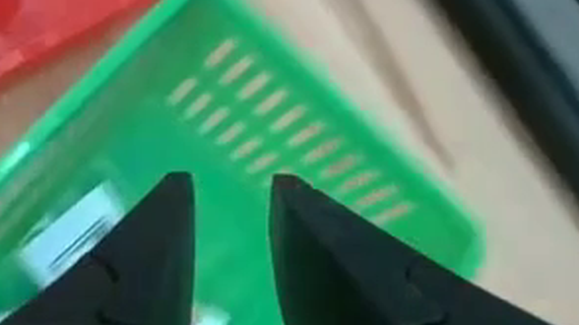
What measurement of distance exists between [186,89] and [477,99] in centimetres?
13.8

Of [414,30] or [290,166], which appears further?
[414,30]

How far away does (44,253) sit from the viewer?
0.18 meters

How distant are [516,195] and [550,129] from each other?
0.03 meters

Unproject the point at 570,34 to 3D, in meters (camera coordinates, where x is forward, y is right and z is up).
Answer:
(1.729, 0.693, 0.327)

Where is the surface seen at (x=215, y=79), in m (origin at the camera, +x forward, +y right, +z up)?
(0.195, -0.023, 0.025)

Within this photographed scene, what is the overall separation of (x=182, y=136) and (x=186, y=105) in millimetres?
12

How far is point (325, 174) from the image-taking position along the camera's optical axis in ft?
0.67

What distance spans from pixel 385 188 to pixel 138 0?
0.09 m

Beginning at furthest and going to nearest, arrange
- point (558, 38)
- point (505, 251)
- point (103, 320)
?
point (558, 38)
point (505, 251)
point (103, 320)

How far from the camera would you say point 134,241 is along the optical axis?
7.9 cm

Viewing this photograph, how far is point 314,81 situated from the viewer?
0.593 feet

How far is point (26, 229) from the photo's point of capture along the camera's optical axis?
0.604 feet

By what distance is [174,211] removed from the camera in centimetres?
8.9

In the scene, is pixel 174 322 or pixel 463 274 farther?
pixel 463 274

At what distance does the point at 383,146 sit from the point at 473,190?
99 millimetres

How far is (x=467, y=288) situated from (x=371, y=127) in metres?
0.12

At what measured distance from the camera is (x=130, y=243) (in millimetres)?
78

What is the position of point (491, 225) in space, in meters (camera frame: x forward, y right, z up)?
(0.275, 0.077, -0.024)

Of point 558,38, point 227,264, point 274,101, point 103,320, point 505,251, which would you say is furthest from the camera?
point 558,38

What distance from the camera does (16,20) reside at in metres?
0.20

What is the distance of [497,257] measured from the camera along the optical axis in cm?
27.2

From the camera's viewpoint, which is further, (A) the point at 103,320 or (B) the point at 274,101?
(B) the point at 274,101
